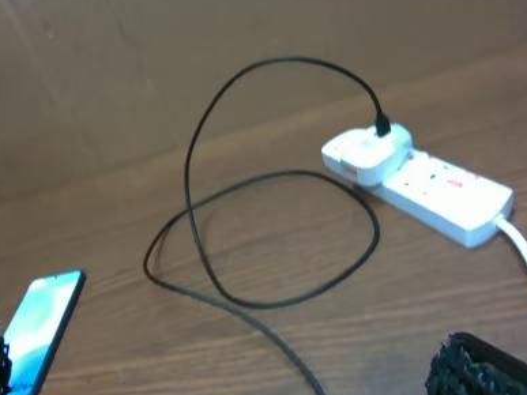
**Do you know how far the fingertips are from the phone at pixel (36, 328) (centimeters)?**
43.5 cm.

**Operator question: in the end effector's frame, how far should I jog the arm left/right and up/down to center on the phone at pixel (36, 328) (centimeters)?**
20.6 cm left, then 25.3 cm down.

